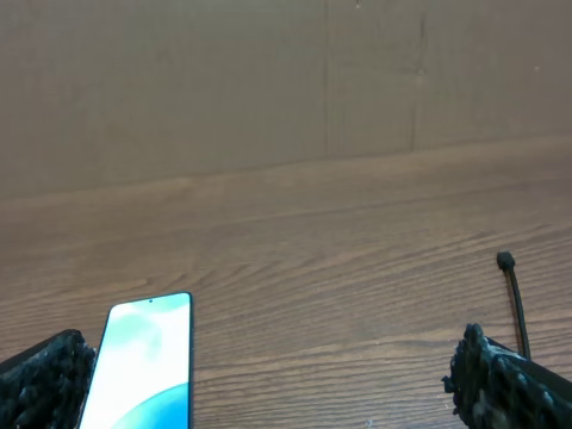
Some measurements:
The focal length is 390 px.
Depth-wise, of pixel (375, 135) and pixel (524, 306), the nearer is pixel (524, 306).
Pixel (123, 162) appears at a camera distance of 594 millimeters.
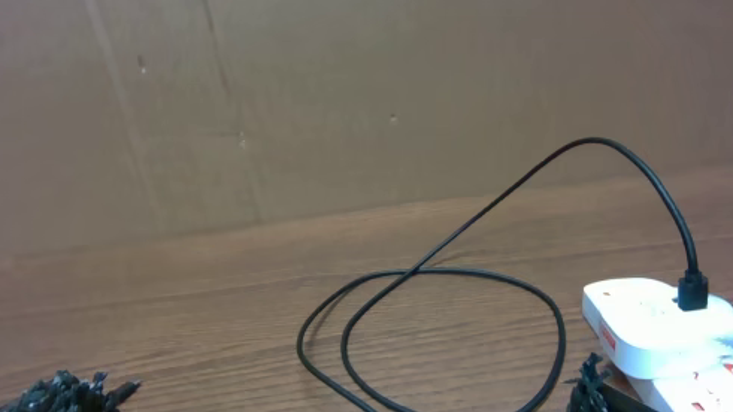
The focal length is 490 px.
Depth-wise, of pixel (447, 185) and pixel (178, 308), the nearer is pixel (178, 308).
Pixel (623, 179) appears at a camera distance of 605 millimeters.
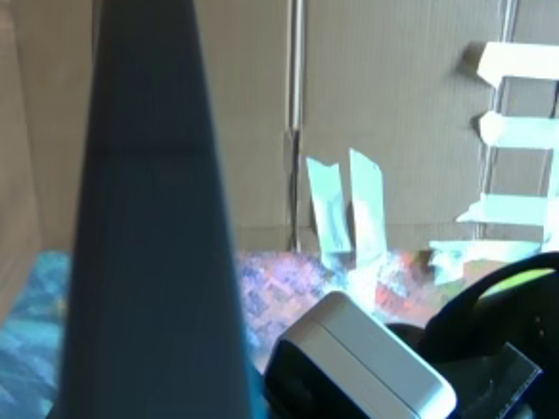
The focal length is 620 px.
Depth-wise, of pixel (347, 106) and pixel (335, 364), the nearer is pixel (335, 364).
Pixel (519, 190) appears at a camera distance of 1080 millimeters.
